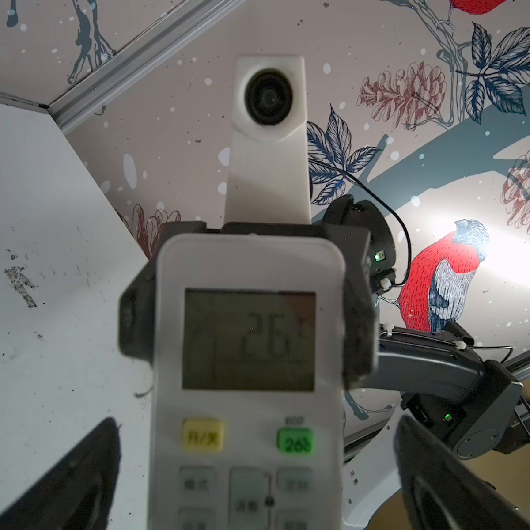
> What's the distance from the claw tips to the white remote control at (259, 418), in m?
The gap is 0.015 metres.
